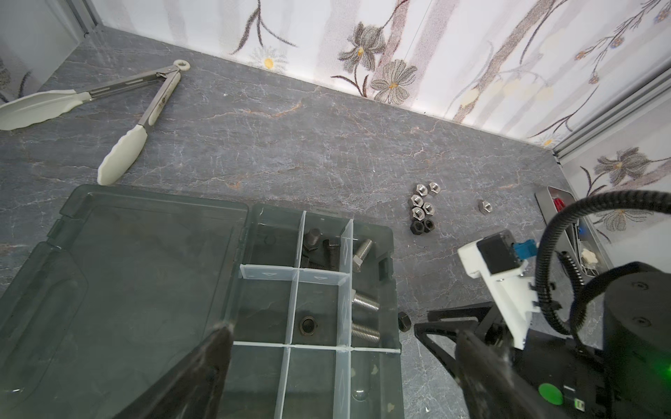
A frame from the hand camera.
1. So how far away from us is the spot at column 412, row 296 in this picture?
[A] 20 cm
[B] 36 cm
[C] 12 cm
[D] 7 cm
B
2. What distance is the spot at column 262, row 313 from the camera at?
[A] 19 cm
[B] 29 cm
B
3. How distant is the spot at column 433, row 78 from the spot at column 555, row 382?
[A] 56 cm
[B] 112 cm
A
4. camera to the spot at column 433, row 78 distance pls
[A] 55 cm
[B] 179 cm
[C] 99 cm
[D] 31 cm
A
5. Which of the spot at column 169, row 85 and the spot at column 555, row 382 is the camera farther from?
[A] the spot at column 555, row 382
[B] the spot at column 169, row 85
B
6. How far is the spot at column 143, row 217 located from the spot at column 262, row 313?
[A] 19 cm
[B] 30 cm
A
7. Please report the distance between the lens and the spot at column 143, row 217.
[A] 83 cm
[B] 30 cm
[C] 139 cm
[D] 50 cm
B
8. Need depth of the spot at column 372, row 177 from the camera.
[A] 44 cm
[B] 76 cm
A
